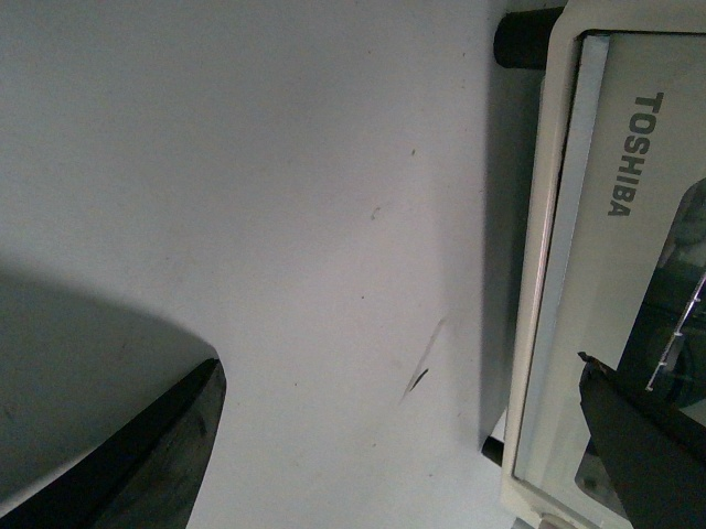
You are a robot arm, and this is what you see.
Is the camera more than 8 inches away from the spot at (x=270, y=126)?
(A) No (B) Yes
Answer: (A)
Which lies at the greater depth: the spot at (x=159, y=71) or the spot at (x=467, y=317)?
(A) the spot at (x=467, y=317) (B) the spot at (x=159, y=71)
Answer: (A)
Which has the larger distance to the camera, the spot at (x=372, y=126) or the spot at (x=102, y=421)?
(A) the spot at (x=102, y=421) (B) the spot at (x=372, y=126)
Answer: (B)
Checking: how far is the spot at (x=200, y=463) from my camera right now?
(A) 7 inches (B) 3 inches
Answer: (B)
